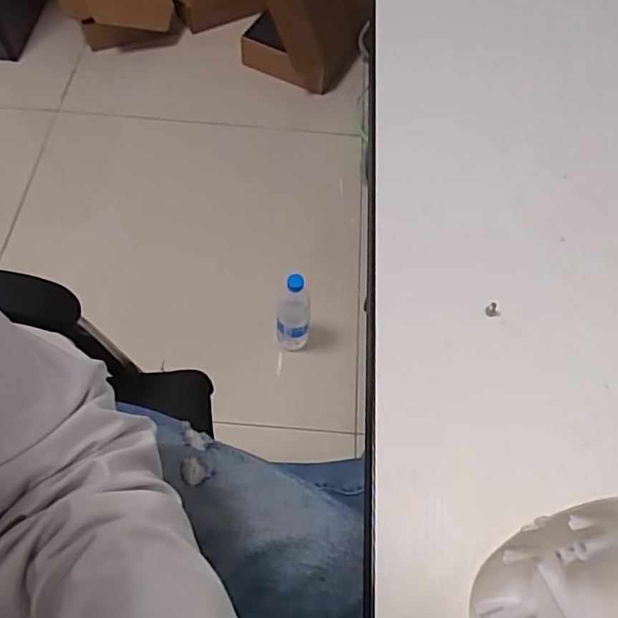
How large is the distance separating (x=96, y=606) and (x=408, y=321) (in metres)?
0.24

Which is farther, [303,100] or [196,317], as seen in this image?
[196,317]

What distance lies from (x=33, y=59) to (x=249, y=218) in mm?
699

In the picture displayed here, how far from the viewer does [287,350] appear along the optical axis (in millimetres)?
1146

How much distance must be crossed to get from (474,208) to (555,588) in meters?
0.25

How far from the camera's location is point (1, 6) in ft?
4.71

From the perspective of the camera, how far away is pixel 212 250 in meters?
1.61

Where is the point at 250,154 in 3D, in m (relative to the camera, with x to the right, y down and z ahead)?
(-0.147, -0.390, 1.420)

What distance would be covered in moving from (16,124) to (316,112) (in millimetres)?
756

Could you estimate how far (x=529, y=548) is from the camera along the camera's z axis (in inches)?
9.29

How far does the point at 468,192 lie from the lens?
40.0 centimetres

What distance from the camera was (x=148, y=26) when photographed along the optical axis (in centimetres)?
147.1

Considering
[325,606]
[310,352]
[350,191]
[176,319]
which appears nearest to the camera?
[325,606]

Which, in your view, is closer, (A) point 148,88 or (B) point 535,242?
(B) point 535,242

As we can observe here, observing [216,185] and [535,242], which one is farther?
[216,185]

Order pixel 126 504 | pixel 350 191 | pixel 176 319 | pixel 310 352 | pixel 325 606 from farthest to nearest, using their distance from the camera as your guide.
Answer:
pixel 176 319
pixel 350 191
pixel 310 352
pixel 325 606
pixel 126 504

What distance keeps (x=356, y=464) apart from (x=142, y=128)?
1142 mm

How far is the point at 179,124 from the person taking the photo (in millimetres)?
1394

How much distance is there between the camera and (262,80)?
1.48m

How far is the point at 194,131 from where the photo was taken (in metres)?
1.40

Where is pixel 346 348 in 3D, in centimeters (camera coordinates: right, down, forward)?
(7.4, 7.9, 112.6)

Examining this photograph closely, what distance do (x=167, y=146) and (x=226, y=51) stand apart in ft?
1.02

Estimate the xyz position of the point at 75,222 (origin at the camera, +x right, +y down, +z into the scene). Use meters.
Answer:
(-0.666, -0.247, 1.586)
